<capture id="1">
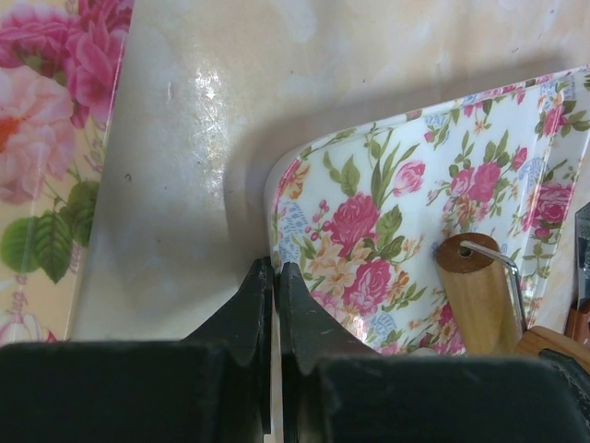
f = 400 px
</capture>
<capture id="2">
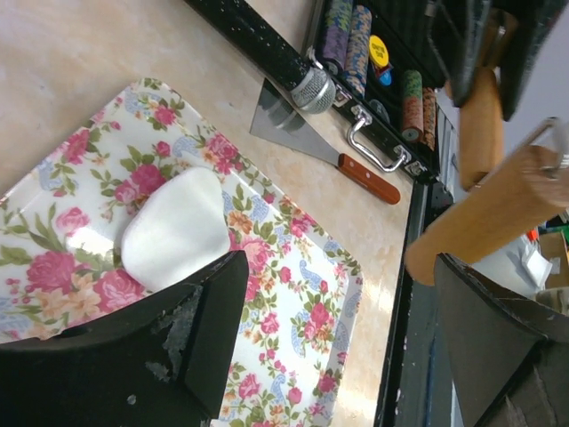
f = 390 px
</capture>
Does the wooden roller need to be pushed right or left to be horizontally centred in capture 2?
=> left
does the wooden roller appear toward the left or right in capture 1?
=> right
